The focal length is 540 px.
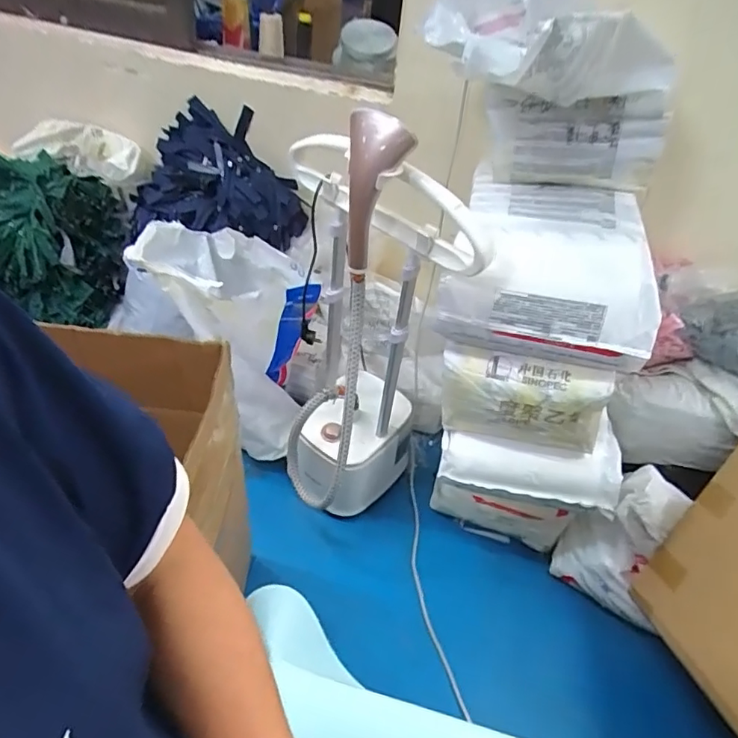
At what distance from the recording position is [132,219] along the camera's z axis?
1.40 m

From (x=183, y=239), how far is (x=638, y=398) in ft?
3.56

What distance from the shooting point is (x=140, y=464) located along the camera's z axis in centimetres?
28.9

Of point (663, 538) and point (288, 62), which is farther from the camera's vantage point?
point (288, 62)

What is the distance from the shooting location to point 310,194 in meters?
1.35

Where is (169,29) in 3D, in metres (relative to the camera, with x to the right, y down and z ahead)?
(-0.455, -0.772, 1.219)

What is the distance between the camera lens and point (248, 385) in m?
1.30

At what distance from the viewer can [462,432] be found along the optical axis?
1140mm

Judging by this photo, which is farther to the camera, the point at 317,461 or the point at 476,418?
the point at 317,461

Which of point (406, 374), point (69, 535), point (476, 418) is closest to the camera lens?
point (69, 535)

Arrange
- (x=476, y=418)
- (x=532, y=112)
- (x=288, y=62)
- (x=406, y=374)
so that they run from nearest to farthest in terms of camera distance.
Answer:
(x=532, y=112), (x=476, y=418), (x=288, y=62), (x=406, y=374)

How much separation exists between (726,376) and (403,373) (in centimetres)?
75.0

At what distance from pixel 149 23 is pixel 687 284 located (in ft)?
4.42

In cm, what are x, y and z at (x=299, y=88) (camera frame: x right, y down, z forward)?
(-15.3, -62.0, 118.4)

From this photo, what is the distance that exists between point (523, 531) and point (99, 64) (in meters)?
1.51

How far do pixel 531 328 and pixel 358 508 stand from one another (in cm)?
66.7

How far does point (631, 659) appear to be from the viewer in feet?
3.67

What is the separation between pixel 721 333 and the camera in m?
1.13

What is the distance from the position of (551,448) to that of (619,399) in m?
0.21

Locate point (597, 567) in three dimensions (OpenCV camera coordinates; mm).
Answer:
(514, 445, 1204)

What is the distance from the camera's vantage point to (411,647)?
115.0 centimetres

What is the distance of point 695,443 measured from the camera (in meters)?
1.15
